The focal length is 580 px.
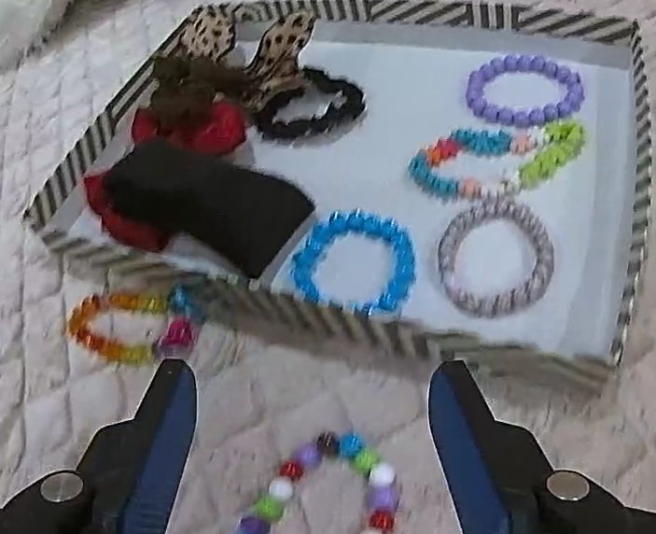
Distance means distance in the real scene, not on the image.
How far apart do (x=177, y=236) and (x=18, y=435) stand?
0.143 metres

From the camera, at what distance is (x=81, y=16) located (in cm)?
58.0

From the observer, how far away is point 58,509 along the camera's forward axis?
72 millimetres

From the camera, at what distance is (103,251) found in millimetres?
290

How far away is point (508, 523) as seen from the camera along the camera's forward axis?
7.4cm

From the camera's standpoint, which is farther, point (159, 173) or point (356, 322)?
point (159, 173)

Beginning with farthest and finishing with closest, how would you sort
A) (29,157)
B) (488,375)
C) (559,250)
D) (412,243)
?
(29,157) → (412,243) → (559,250) → (488,375)

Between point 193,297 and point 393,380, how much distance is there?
10.8 cm

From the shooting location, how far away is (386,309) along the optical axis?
0.847ft

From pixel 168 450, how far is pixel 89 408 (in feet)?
0.641

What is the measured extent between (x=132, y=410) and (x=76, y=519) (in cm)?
20.2

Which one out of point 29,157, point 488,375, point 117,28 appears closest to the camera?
point 488,375

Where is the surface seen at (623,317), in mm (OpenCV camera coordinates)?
(113, 21, 199)

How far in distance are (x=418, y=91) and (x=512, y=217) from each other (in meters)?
0.117

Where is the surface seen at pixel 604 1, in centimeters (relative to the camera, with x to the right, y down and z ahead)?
(21.0, -19.5, 36.4)

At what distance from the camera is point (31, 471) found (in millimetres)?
251

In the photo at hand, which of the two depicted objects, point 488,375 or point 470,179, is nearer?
point 488,375

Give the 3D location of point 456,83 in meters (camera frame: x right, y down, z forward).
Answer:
(0.081, -0.113, 0.340)

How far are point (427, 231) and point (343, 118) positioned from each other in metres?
0.095

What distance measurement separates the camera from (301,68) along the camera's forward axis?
359 millimetres

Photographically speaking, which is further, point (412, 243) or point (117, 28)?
point (117, 28)

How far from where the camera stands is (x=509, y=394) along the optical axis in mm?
225

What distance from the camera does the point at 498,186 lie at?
0.281m
